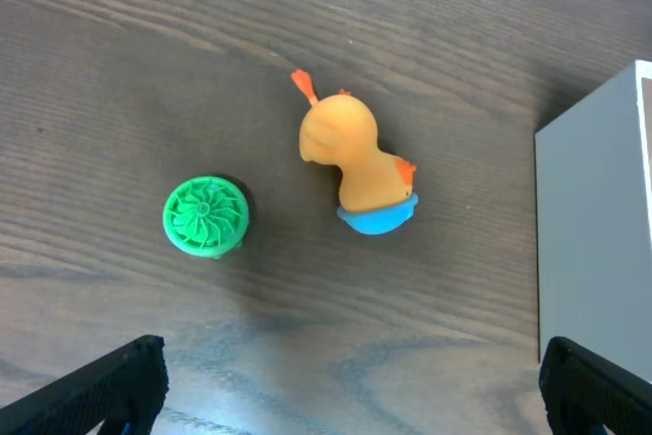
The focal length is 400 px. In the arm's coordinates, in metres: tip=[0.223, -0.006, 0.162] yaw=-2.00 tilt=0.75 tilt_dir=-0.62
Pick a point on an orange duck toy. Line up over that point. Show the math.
Orange duck toy: at (338, 131)
Spot straight below the gripper: (298, 340)
Gap right in the picture: about 0.016 m
Gap up in the picture: about 0.128 m
Picture right, in the arm's axes = (cos(yaw), sin(yaw)) = (cos(-2.00), sin(-2.00)) = (-0.416, -0.909)
Picture up, in the arm's axes = (-sin(yaw), cos(yaw)) = (0.909, -0.416)
Move = gap right * picture right + gap up * picture up = 0.016 * (-0.416, -0.909) + 0.128 * (0.909, -0.416) = (0.110, -0.068) m
New position = tip + move = (0.223, -0.006) + (0.110, -0.068) = (0.333, -0.074) m
Distance to move = sqrt(0.110^2 + (-0.068)^2) = 0.129 m
Lined up already (within 0.02 m)? 0.129 >= 0.02, so no
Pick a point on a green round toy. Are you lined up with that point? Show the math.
Green round toy: at (206, 205)
Spot straight below the gripper: (298, 340)
Gap right in the picture: about -0.062 m
Gap up in the picture: about 0.080 m
Picture right, in the arm's axes = (cos(yaw), sin(yaw)) = (cos(-2.00), sin(-2.00)) = (-0.416, -0.909)
Picture up, in the arm's axes = (-sin(yaw), cos(yaw)) = (0.909, -0.416)
Move = gap right * picture right + gap up * picture up = -0.062 * (-0.416, -0.909) + 0.080 * (0.909, -0.416) = (0.099, 0.023) m
New position = tip + move = (0.223, -0.006) + (0.099, 0.023) = (0.322, 0.017) m
Distance to move = sqrt(0.099^2 + 0.023^2) = 0.102 m
Lined up (within 0.02 m)? 0.102 >= 0.02, so no
